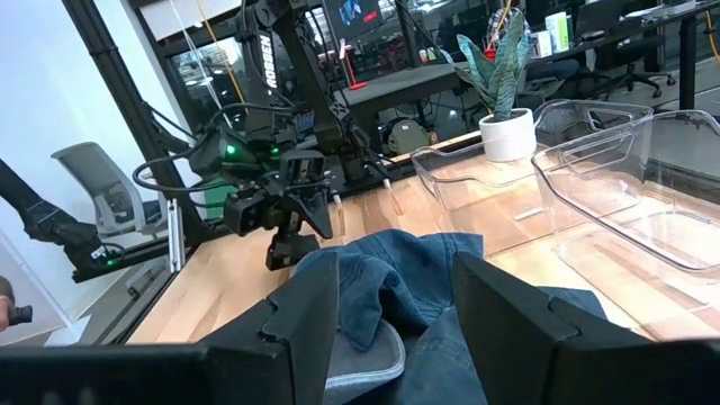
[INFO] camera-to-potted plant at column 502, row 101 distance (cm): 65.2
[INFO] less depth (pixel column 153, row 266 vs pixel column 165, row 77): pixel column 153, row 266
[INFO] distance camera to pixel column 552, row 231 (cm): 43.0
